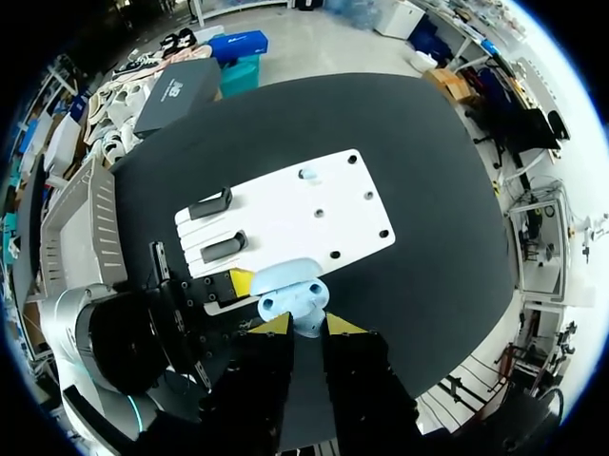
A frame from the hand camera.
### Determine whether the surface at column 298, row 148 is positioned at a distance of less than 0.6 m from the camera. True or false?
True.

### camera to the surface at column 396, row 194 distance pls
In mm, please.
298 mm.

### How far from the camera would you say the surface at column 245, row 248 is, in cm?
23.5 cm.

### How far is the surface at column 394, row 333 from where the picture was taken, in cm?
28.4 cm.

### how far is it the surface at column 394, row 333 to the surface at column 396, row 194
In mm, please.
231 mm.

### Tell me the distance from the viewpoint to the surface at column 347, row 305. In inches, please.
10.9 in.

